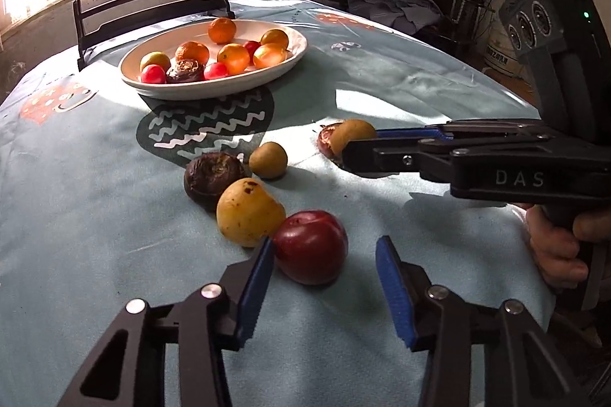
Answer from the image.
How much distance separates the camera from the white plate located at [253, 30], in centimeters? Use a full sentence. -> From the lens, the white plate located at [253, 30] is about 38.8cm away.
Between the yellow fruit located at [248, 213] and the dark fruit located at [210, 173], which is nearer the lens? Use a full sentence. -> Weighing the dark fruit located at [210, 173] against the yellow fruit located at [248, 213] for camera distance, the nearer is the yellow fruit.
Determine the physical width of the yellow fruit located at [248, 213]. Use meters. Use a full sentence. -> For the yellow fruit located at [248, 213], the width is 0.034m.
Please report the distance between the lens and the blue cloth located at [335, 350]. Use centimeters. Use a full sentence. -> Relative to the camera, the blue cloth located at [335, 350] sits at a depth of 11.1cm.
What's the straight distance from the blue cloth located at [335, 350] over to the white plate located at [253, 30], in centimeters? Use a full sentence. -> From the blue cloth located at [335, 350] to the white plate located at [253, 30] it is 44.5cm.
